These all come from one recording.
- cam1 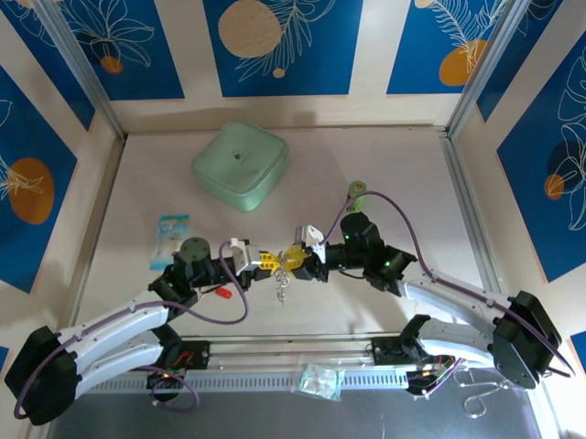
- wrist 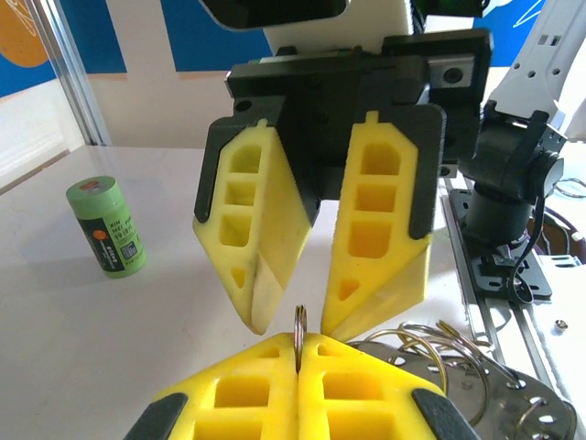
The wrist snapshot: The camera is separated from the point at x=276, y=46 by 6 inches.
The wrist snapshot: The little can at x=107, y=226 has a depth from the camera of 15 inches.
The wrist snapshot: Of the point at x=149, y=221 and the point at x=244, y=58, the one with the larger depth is the point at x=244, y=58.
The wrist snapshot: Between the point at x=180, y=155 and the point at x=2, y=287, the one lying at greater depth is the point at x=180, y=155.
